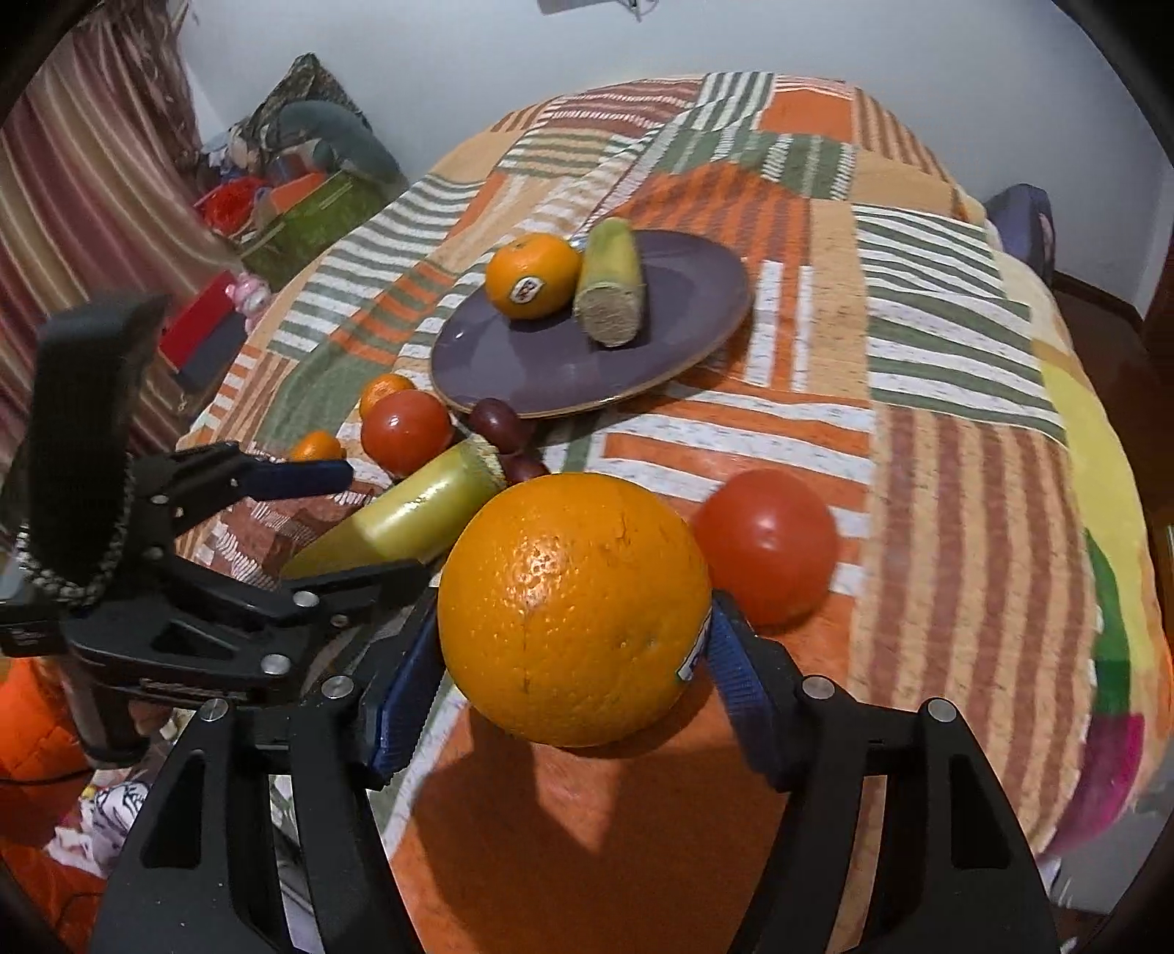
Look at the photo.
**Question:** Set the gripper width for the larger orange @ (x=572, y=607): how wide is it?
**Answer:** 60 mm.

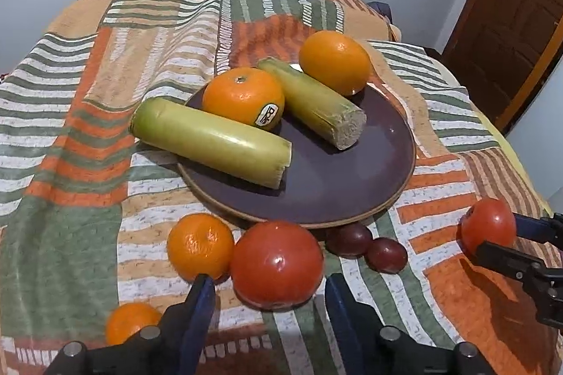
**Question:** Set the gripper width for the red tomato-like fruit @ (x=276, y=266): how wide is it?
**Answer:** 44 mm.

